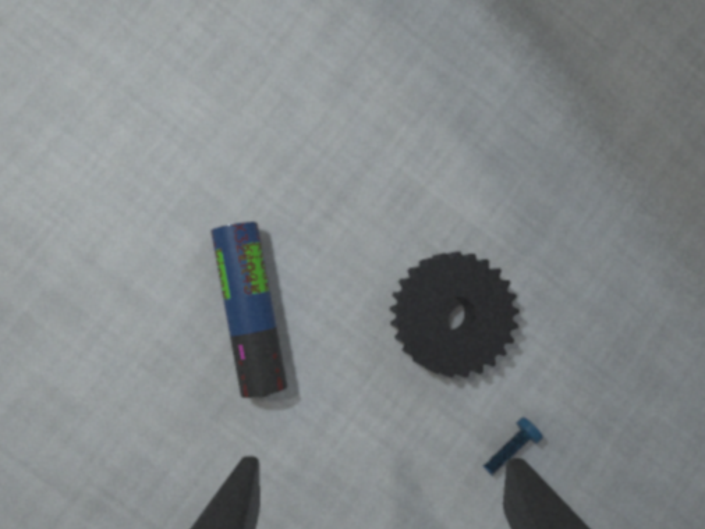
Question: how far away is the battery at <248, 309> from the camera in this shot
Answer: 22.8 centimetres or so.

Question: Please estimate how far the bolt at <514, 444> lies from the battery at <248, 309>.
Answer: Looks like 11.9 centimetres.

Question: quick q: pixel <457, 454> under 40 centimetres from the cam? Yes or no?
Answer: Yes

